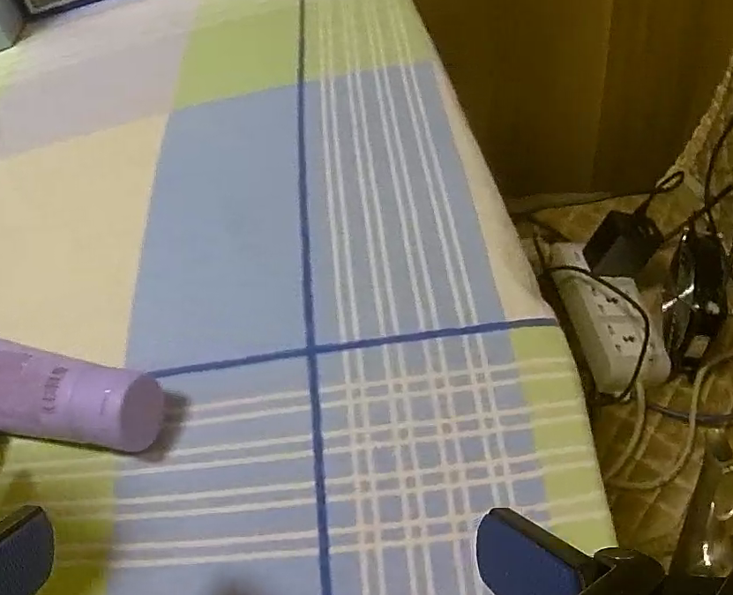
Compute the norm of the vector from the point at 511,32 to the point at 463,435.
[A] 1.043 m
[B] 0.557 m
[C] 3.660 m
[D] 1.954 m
[B] 0.557 m
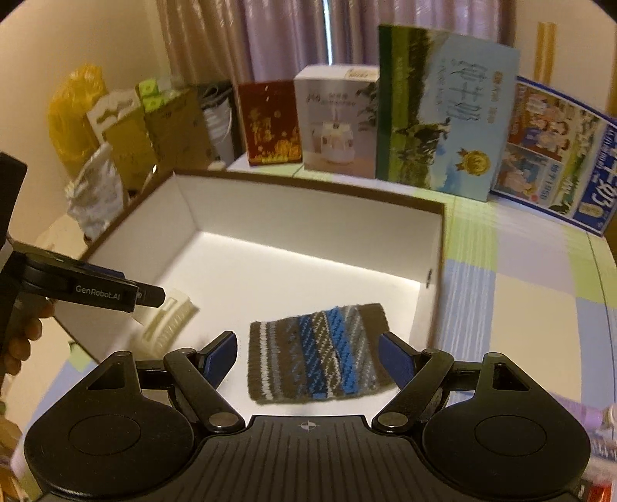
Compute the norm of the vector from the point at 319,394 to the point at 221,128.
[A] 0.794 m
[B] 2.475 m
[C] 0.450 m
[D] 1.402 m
[D] 1.402 m
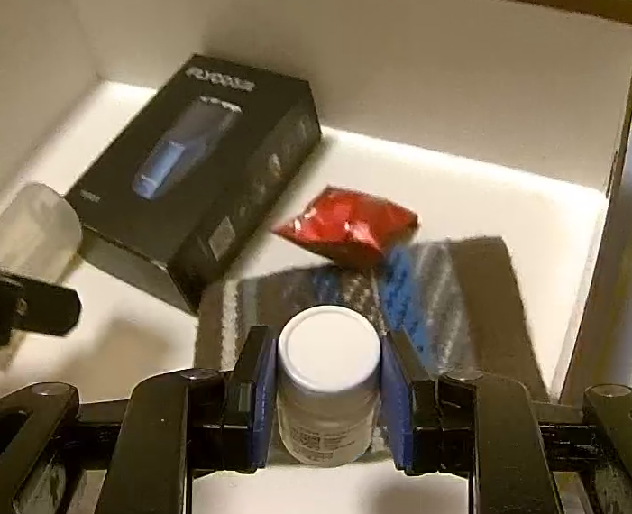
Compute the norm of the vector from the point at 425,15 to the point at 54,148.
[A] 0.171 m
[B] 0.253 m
[B] 0.253 m
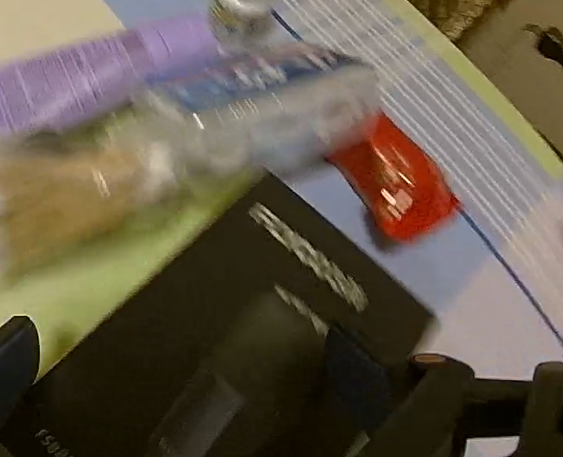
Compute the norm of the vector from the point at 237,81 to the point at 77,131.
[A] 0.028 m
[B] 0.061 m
[B] 0.061 m
